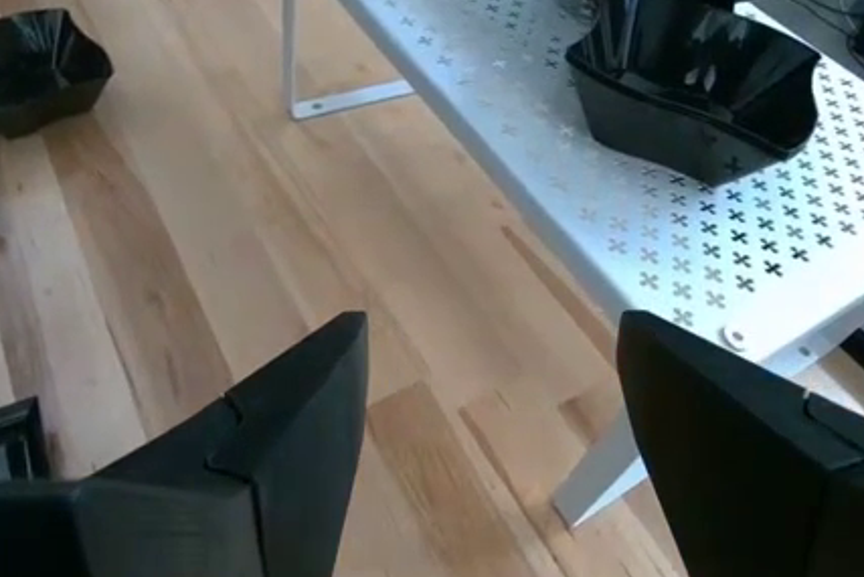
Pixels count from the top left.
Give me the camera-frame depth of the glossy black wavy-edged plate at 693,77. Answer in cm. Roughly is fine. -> approximately 29 cm
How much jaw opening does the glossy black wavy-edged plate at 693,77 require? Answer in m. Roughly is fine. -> approximately 0.09 m
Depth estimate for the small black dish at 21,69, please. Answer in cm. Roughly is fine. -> approximately 42 cm
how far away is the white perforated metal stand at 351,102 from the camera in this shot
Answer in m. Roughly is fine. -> approximately 0.47 m
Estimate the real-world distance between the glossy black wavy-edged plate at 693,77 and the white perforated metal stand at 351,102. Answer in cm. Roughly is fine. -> approximately 25 cm
